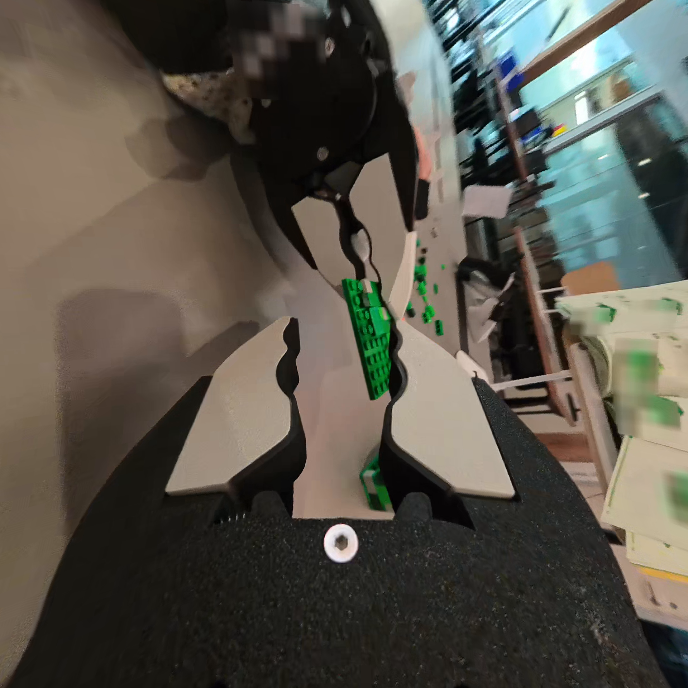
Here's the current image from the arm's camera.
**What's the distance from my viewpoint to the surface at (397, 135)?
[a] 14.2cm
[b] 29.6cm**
[a]

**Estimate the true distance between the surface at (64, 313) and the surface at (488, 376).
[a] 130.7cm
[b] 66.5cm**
[b]

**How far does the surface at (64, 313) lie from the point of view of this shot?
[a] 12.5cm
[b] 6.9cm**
[a]

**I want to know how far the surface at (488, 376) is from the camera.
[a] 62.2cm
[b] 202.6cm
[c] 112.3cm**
[a]

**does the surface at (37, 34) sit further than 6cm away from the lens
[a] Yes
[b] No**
[a]

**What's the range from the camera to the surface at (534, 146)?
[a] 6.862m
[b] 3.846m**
[b]

